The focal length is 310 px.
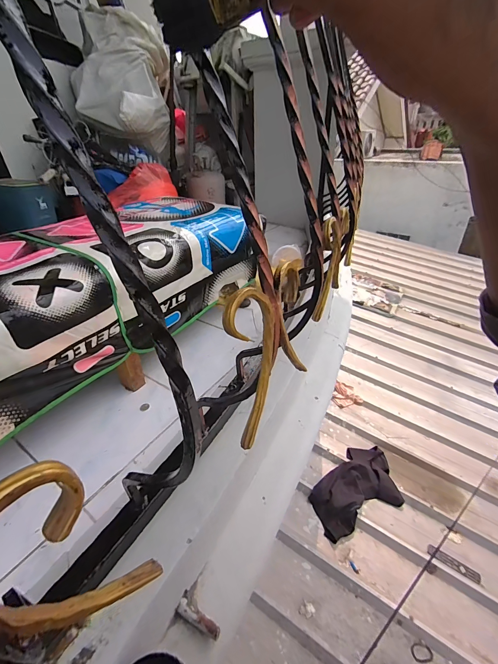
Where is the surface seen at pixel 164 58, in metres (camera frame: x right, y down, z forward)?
(-0.501, -1.628, 1.821)

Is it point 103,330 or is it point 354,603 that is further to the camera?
point 354,603

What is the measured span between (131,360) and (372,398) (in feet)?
6.003

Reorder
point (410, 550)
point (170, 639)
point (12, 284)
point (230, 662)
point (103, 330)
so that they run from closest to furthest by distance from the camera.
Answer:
point (170, 639) < point (12, 284) < point (103, 330) < point (230, 662) < point (410, 550)

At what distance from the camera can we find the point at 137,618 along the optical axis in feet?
1.158

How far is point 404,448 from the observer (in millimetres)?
1851

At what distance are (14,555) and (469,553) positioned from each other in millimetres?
1814

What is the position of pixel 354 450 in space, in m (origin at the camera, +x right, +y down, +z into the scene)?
(0.618, 0.694, 1.795)

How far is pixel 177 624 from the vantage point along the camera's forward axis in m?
0.433

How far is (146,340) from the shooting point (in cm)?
75.2

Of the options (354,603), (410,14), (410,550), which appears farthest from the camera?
(410,550)

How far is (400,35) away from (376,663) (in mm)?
1734

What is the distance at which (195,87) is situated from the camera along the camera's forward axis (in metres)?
1.972

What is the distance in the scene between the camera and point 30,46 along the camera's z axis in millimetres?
126

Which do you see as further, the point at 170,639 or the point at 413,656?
the point at 413,656

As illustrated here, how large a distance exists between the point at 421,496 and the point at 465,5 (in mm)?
2014

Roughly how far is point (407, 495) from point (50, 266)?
185.7cm

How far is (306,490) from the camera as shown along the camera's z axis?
1.558 m

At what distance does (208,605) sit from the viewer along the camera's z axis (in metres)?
0.468

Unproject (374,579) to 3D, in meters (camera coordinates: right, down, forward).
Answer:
(0.545, 1.076, 1.332)

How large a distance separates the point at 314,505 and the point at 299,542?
18.6 cm

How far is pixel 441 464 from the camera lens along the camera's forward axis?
1.784 m

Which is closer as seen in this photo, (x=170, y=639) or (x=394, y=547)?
(x=170, y=639)
